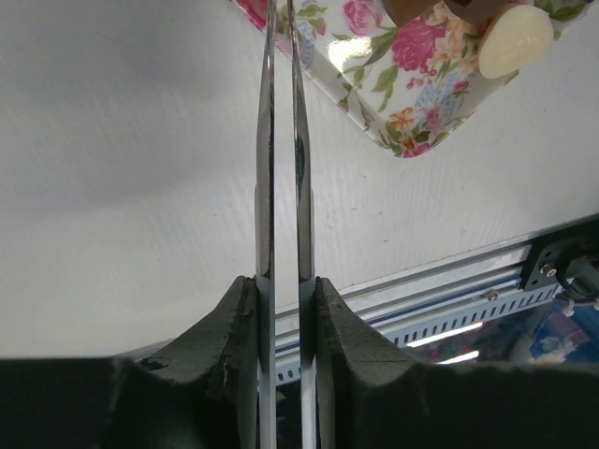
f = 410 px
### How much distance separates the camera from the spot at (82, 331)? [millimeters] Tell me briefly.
Estimated at 272 mm.

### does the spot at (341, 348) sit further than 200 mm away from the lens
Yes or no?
No.

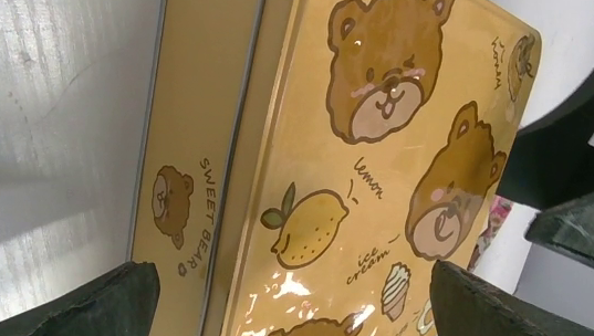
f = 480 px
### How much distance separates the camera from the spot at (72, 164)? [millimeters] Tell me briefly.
Estimated at 149 mm.

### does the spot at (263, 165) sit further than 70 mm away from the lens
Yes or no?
Yes.

